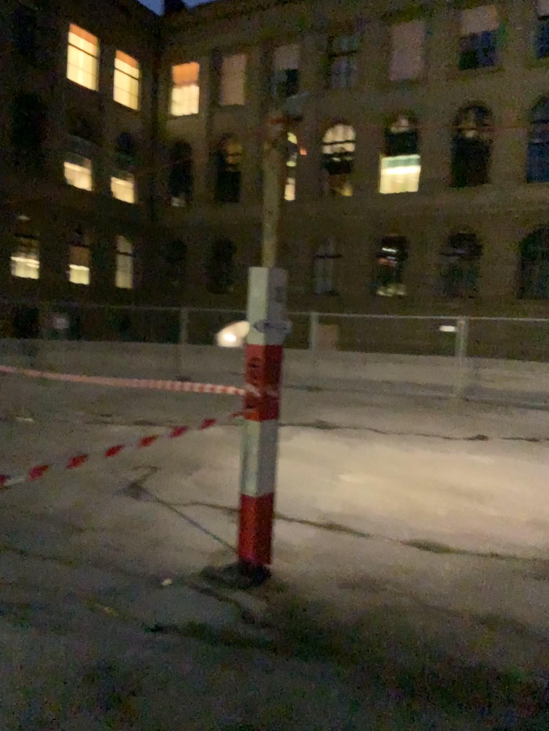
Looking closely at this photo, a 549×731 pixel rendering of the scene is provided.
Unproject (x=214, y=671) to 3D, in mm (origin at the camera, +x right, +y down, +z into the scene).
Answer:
(-275, 1465, 2861)

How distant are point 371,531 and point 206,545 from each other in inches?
51.1

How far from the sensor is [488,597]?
3816 mm

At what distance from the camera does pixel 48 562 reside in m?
4.08

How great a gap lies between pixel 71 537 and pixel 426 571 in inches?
101

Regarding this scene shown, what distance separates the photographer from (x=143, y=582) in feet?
12.4

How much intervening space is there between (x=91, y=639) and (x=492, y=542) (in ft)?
9.70

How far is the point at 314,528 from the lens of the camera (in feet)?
15.8

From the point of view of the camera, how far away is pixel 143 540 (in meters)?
4.54

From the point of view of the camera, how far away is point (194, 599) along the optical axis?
3551 mm

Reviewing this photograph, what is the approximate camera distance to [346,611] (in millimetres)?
3598

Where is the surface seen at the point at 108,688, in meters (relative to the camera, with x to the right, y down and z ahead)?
(-0.72, 1.45, 2.69)

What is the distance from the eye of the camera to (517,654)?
3.15 meters

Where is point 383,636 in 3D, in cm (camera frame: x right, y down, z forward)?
(58, 147, 323)

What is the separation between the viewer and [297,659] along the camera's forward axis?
2.99m
